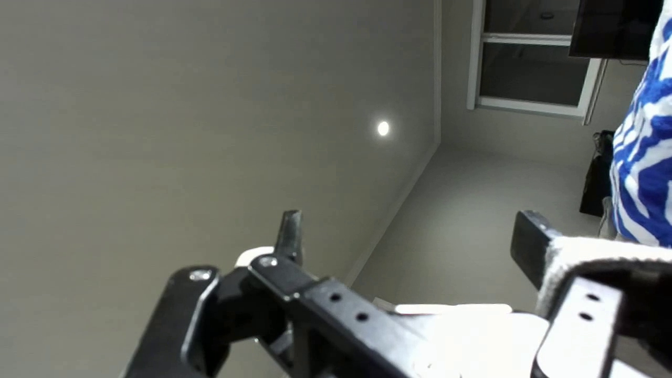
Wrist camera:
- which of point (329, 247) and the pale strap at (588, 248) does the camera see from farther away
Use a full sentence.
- In terms of distance to the camera, between point (329, 247) and the pale strap at (588, 248) the larger belongs to point (329, 247).
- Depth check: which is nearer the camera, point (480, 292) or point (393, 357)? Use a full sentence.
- Between point (480, 292) and point (393, 357), the lens is nearest to point (393, 357).
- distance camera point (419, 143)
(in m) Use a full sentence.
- Point (419, 143) sits 4.26 metres from the camera.
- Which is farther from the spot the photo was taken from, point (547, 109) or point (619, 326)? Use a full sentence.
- Between point (547, 109) and point (619, 326), the greater distance from the camera belongs to point (547, 109).
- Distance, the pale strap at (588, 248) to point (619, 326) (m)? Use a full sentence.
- The straight-line distance between the pale strap at (588, 248) and point (619, 326) is 0.04 metres.
